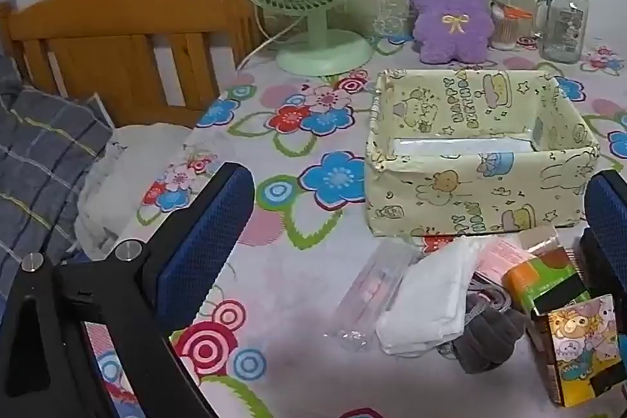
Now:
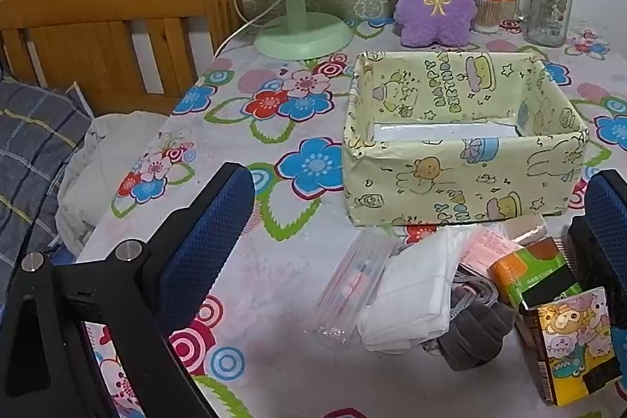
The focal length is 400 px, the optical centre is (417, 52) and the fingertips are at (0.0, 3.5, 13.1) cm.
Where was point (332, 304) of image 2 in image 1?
[352, 309]
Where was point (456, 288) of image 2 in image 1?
[471, 295]
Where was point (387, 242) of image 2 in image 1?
[406, 251]
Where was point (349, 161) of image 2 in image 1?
[371, 174]
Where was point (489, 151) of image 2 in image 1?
[504, 165]
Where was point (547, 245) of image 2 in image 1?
[558, 255]
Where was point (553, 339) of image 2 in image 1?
[562, 343]
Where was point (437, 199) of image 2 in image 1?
[454, 211]
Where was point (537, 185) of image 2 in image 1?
[551, 197]
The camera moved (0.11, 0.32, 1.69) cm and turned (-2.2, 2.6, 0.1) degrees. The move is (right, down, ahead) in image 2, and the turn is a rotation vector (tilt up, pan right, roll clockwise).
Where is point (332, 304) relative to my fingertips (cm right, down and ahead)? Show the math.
Match in image 1: (352, 309)
Lens distortion: too large to triangulate
Depth by eye ≈ 23.1 cm
Right of the camera ≈ -5.8 cm
Down from the camera ≈ 17.3 cm
From the fingertips = (right, down, depth) - fingertips = (-5.8, 17.3, 23.1) - (0.0, 3.5, 13.1) = (-5.8, 13.8, 10.0) cm
Between the fingers? no
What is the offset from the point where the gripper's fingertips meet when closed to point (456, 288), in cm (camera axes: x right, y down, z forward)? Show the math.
Match in image 1: (471, 295)
Lens distortion: too large to triangulate
Depth by eye ≈ 23.6 cm
Right of the camera ≈ 2.7 cm
Down from the camera ≈ 15.9 cm
From the fingertips = (right, down, depth) - fingertips = (2.7, 15.9, 23.6) - (0.0, 3.5, 13.1) = (2.7, 12.4, 10.5) cm
Between the fingers? no
